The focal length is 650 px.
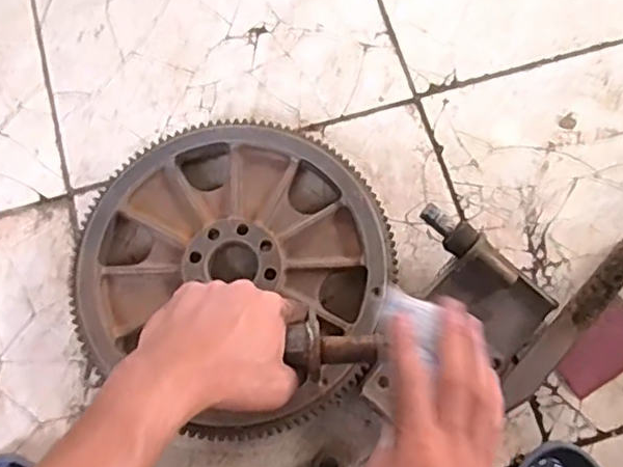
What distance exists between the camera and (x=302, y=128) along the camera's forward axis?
736 mm

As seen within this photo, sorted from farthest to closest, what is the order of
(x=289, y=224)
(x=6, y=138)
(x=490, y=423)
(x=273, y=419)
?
(x=6, y=138), (x=289, y=224), (x=273, y=419), (x=490, y=423)

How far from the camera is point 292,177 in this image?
0.683m

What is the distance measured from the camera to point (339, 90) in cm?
75.3

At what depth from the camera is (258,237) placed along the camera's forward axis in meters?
0.663

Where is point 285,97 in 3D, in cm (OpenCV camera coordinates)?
(-3.1, -15.9, 75.3)

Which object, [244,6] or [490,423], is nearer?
[490,423]

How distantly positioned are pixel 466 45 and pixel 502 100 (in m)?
0.079

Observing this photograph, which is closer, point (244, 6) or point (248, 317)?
point (248, 317)

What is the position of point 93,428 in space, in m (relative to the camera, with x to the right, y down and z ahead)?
(-0.112, 0.101, 0.335)

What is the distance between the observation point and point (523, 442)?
25.10 inches

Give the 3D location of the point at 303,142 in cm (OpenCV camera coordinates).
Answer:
(-0.8, -9.5, 67.7)

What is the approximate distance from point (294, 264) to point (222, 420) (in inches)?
6.54

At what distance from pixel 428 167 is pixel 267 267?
21.8 cm

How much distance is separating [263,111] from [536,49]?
0.327m

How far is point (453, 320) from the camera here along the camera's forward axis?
1.324 feet

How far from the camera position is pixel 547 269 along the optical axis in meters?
0.685

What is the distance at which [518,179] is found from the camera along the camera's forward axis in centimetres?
71.5

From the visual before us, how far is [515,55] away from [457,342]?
1.550 ft

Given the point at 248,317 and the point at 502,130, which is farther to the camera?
the point at 502,130

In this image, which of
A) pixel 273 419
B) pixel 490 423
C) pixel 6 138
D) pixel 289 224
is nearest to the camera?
pixel 490 423

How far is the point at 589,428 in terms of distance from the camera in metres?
0.641

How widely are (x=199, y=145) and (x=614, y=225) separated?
0.453 m
